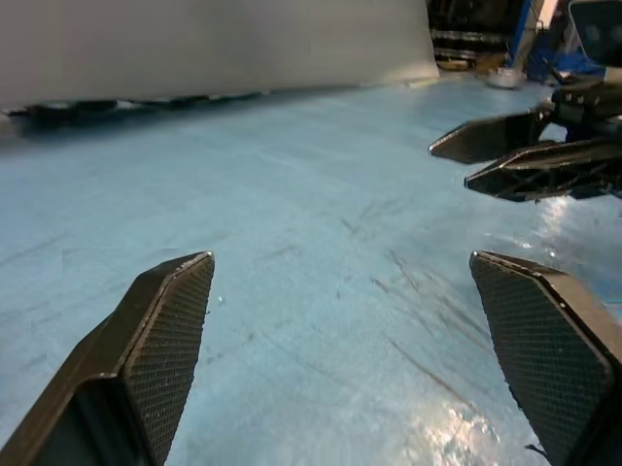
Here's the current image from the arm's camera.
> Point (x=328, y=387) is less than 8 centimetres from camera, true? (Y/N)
N
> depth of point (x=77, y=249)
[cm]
23.0
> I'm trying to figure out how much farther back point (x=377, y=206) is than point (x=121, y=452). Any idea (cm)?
24.8
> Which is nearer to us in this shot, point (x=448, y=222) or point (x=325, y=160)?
point (x=448, y=222)
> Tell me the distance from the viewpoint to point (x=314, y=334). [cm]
18.1
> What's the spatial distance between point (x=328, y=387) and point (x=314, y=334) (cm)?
3.0
